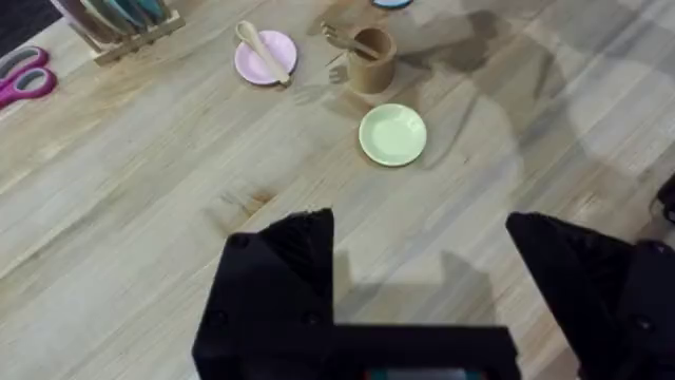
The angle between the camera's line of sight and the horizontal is 72°.
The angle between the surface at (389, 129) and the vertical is 88°.
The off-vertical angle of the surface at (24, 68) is 82°.
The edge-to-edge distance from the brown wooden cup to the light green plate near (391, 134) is 2 centimeters.
